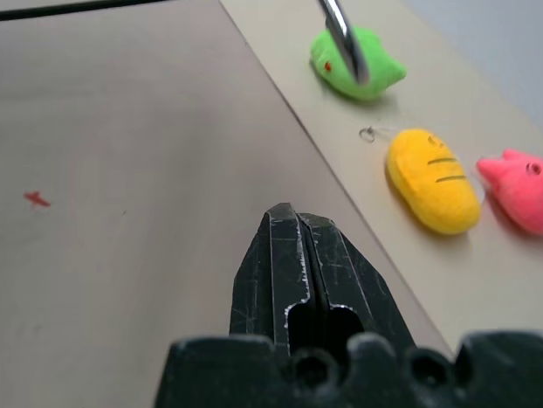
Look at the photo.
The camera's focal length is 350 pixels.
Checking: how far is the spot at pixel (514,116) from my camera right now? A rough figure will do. 0.46 m
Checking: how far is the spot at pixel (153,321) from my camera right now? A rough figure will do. 0.18 m
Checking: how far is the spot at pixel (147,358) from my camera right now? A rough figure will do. 0.17 m
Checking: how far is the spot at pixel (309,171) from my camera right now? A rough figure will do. 0.28 m
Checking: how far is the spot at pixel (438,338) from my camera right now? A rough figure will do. 0.23 m
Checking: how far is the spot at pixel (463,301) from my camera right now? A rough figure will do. 0.25 m
